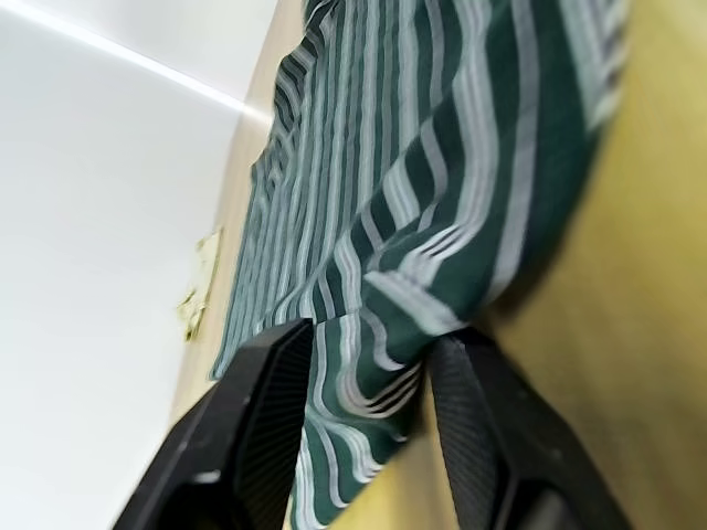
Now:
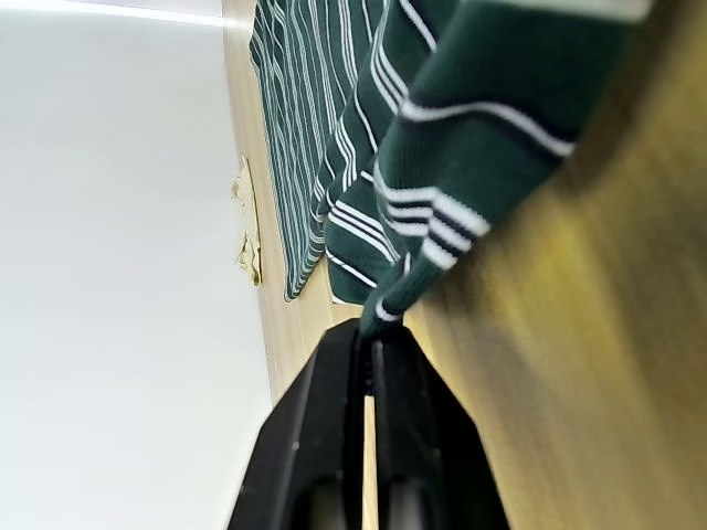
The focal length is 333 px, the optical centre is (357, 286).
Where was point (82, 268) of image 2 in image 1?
[41, 291]
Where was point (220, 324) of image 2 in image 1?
[154, 380]
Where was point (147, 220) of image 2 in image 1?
[124, 263]
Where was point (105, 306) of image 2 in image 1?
[47, 334]
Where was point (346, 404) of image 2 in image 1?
on the gripper
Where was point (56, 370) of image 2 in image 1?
out of view
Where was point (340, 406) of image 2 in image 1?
on the gripper
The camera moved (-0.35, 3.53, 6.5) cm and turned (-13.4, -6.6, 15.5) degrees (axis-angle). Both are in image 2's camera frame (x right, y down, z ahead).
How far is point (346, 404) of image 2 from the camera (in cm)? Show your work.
In image 1: it moves with the camera, so can't triangulate
Depth ≈ 6.2 cm
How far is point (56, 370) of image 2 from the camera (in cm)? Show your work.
In image 1: out of view, so can't triangulate
Depth ≈ 51.7 cm
